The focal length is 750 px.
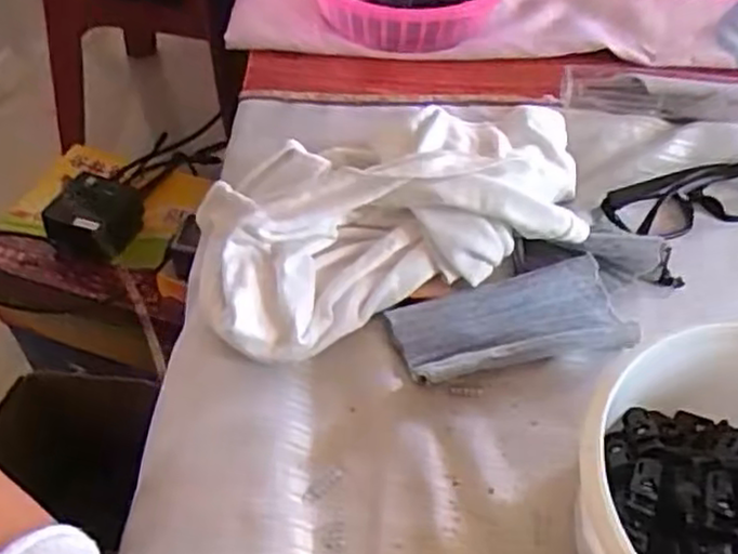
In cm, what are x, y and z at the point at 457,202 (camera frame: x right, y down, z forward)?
(4.9, -4.1, 41.9)

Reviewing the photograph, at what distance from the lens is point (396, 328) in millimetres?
420

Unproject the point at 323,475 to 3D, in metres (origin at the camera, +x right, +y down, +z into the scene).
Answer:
(-0.023, 0.099, 0.375)

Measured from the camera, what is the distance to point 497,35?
665 millimetres

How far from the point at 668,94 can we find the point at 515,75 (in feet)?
0.405

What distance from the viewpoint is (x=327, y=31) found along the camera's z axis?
0.636 meters

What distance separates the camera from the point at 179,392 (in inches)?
16.12

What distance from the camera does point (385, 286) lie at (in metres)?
0.426

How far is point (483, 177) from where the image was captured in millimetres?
424

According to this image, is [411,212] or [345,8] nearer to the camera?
[411,212]

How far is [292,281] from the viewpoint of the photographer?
0.409 meters

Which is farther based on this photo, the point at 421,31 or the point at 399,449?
the point at 421,31

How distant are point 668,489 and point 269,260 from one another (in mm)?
230

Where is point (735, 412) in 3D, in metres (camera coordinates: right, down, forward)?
(0.184, 0.068, 0.379)

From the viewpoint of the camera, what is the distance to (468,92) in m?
0.603

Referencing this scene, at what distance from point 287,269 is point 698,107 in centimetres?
33.4

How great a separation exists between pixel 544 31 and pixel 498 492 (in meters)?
0.431

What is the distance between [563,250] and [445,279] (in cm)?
7.3

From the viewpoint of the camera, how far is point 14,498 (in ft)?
1.059

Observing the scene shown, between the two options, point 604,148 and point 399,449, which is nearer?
point 399,449

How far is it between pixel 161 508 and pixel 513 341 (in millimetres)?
202

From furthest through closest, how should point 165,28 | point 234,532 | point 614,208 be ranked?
point 165,28 > point 614,208 > point 234,532

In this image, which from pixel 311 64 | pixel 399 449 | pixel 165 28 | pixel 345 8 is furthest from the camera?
pixel 165 28
